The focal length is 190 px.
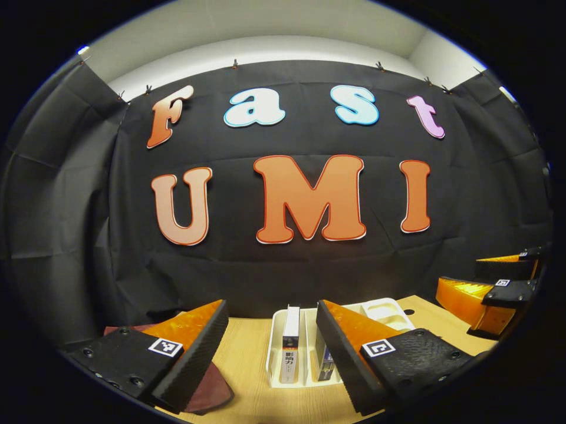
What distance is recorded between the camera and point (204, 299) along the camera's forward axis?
66.1 centimetres

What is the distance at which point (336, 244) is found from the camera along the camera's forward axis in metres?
0.617

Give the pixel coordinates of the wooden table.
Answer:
(249, 377)

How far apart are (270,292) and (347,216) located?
0.424 metres

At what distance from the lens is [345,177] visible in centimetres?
59.3

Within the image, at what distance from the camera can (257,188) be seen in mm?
602

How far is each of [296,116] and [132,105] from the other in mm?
918

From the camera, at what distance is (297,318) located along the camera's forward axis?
0.358 m

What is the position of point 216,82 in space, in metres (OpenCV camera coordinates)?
(-0.280, -0.664, 0.611)

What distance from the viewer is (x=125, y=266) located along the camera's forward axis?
59.4 cm

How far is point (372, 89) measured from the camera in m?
0.591

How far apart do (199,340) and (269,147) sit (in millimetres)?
615

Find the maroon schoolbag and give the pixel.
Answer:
(218, 393)

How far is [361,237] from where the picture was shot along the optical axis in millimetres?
615

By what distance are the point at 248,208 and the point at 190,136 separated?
1.338ft

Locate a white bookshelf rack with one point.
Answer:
(273, 353)

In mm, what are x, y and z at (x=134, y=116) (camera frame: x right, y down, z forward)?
(-754, -574, 621)
